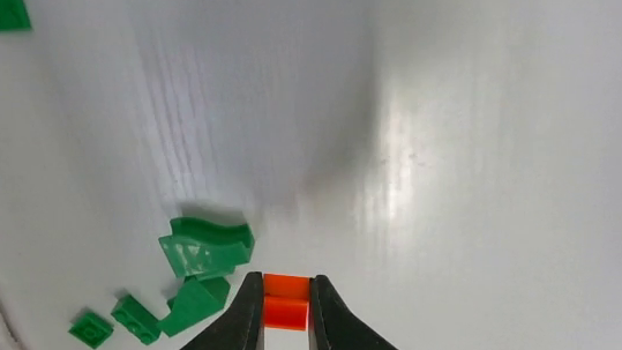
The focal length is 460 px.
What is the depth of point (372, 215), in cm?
17.9
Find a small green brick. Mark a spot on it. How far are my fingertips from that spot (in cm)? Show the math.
Where the fingertips would meet: at (288, 283), depth ≈ 14.9 cm
Small green brick: at (128, 312), depth ≈ 20.3 cm
Forward = object depth - fingertip depth = 20.3 - 14.9 = 5.4 cm
Right of the fingertips ≈ -7.3 cm
Down from the fingertips ≈ 2.1 cm
Total distance = √(forward² + right² + down²) = √(5.4² + (-7.3)² + 2.1²) = 9.3 cm
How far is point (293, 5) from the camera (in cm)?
14.5
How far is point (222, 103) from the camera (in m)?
0.162
